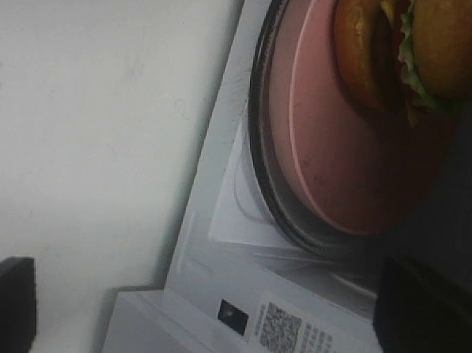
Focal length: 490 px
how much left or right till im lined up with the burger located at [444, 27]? Looks like 0.134 metres right.
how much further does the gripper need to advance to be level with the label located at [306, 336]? I'd say 0.061 metres.
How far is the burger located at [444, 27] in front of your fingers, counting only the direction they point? 0.179 metres ahead.
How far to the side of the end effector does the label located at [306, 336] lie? Roughly 0.042 metres right for the label located at [306, 336].
